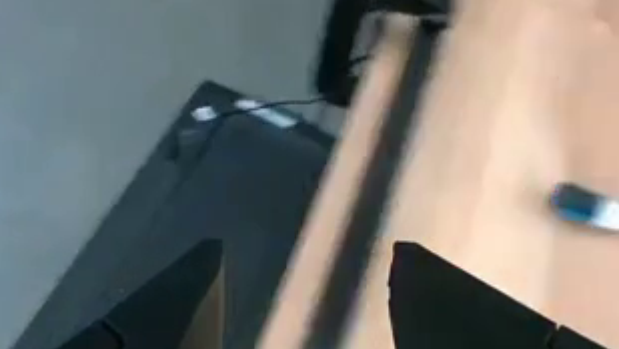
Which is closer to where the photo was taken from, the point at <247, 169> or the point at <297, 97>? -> Going with the point at <247, 169>.
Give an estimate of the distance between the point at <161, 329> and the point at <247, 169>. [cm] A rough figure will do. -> Approximately 72 centimetres.
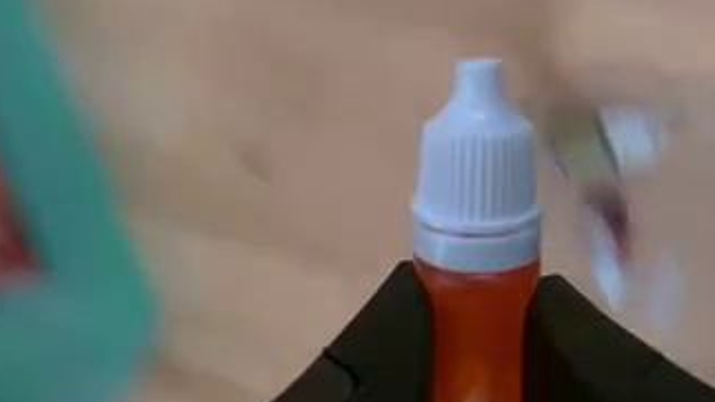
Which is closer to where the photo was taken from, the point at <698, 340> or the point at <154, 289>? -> Going with the point at <698, 340>.
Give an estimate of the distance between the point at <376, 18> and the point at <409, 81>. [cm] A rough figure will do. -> Approximately 3 centimetres.
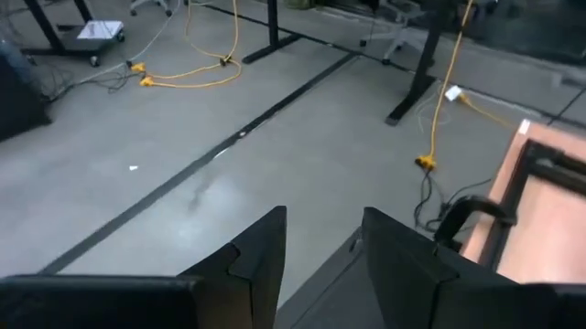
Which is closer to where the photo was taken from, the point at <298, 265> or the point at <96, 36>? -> Going with the point at <298, 265>.
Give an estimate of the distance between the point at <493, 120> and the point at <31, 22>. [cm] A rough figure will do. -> Approximately 409 centimetres.
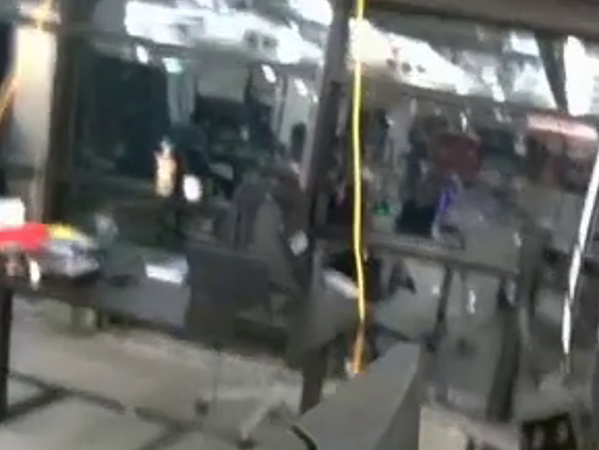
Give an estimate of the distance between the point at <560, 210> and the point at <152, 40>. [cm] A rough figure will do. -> Approximately 246 centimetres.
